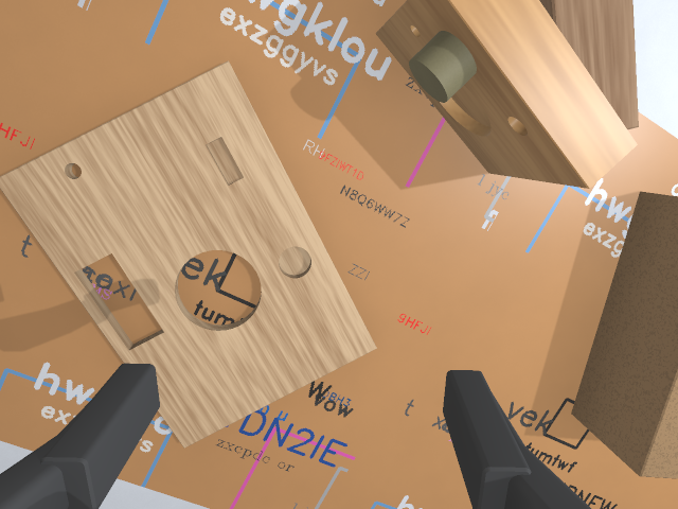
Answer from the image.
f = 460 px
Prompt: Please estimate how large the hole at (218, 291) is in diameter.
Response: Roughly 5.1 cm

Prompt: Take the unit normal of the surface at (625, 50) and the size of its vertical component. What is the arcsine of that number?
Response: Roughly 90 deg

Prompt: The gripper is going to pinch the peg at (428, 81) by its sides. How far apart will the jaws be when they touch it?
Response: Roughly 2.4 cm

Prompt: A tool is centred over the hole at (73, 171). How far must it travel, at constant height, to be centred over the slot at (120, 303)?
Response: Roughly 7.8 cm

